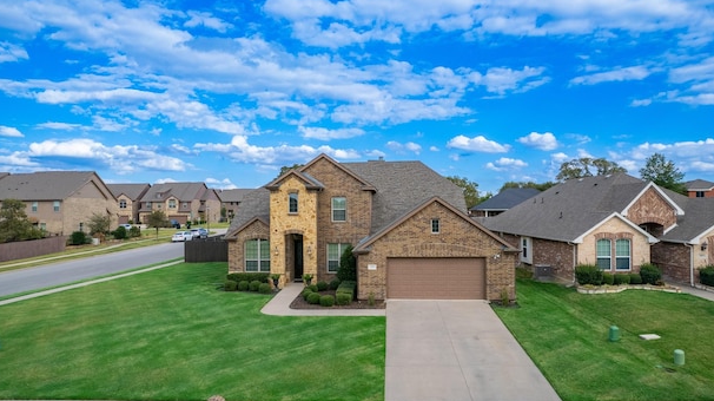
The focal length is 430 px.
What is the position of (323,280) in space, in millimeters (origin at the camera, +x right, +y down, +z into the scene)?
(-1853, 4399, 23496)

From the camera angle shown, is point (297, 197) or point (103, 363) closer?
point (103, 363)

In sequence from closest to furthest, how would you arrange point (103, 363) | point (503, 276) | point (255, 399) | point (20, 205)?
point (255, 399), point (103, 363), point (503, 276), point (20, 205)

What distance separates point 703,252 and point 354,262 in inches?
729

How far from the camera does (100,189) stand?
5579 cm

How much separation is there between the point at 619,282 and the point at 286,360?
18062mm

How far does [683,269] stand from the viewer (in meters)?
23.0

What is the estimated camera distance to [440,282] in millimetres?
19624

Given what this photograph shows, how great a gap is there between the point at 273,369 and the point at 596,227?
18.6m

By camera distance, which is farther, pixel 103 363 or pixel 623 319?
pixel 623 319

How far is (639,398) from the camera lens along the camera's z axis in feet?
32.6

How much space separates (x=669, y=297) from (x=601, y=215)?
203 inches

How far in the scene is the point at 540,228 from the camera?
26710 millimetres

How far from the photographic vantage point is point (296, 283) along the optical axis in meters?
23.7

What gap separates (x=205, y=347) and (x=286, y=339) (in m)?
2.59

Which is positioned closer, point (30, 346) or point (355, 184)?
point (30, 346)

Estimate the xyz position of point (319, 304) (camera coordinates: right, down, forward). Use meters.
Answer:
(-1.62, 4.55, 18.56)

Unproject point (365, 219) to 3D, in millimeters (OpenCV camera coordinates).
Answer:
(494, 1092, 23745)

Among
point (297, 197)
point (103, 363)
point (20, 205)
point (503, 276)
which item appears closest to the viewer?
point (103, 363)

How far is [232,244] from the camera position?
2380cm

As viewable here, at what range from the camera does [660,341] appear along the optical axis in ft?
45.4

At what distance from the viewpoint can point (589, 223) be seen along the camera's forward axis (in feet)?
75.2

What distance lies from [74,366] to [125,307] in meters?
6.78
